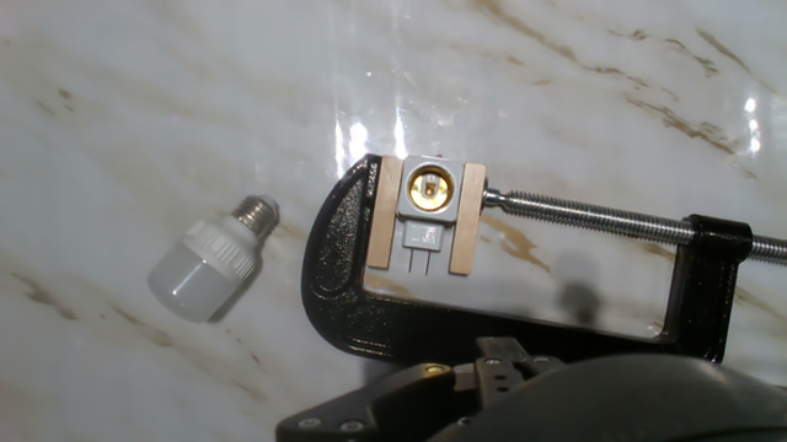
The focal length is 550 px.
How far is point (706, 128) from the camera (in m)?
0.397
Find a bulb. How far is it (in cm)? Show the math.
Pixel: (209, 263)
Edges: (166, 306), (272, 200)
Apparent size = √((272 - 166)² + (306 - 200)²) = 150 px
Real size ≈ 9.7 cm
Distance from the camera = focal length × real size / apparent size = 550 × 9.7 / 150 = 35.6 cm
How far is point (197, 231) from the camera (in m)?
0.354
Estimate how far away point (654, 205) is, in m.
0.397
